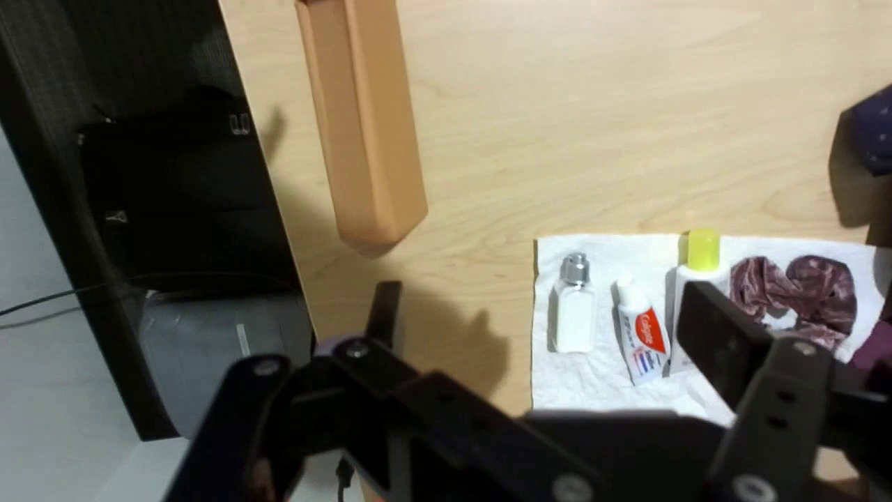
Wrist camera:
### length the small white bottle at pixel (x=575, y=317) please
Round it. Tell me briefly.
8 cm or so.

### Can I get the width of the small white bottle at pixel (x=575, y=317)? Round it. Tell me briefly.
Somewhere near 3 cm.

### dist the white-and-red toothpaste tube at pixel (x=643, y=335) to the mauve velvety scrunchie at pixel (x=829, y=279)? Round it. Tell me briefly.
About 14 cm.

